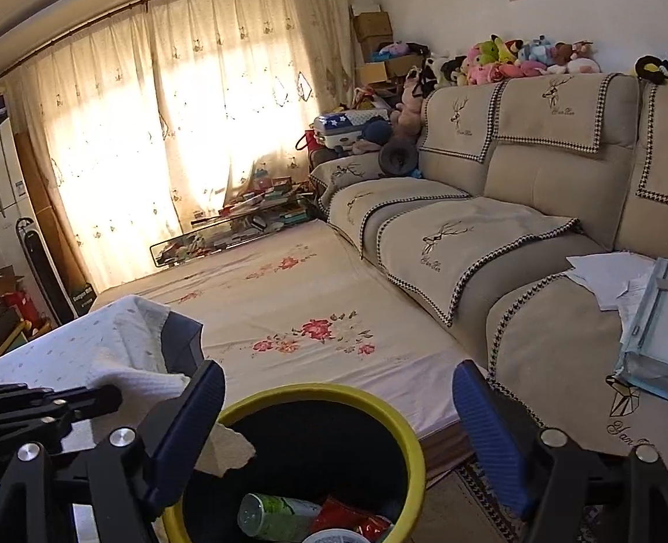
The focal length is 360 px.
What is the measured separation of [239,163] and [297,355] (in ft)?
6.508

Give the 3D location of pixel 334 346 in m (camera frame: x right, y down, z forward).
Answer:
(0.000, 0.253, 1.187)

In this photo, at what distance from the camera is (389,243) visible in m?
1.326

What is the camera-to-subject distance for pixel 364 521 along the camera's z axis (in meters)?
0.323

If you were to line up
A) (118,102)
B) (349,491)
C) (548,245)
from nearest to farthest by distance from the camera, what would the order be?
(349,491)
(548,245)
(118,102)

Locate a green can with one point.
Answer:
[278,518]

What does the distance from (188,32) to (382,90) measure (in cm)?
159.5

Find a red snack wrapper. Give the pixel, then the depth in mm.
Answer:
(350,521), 320 mm

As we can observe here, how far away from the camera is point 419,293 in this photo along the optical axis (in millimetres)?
1152

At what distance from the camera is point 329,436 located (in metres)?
0.354

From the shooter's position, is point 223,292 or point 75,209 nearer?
point 223,292

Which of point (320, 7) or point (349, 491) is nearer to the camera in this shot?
point (349, 491)

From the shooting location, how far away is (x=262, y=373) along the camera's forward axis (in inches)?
44.67

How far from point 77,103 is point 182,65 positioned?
92.6cm

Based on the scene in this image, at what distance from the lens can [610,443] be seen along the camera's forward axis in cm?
41.0

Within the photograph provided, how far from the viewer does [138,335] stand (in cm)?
44.3

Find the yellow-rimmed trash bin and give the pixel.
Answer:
(403, 481)

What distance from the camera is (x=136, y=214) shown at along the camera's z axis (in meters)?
2.550

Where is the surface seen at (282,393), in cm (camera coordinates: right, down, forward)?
(-5.5, 12.8, 35.8)

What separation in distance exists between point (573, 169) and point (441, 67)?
1228 millimetres
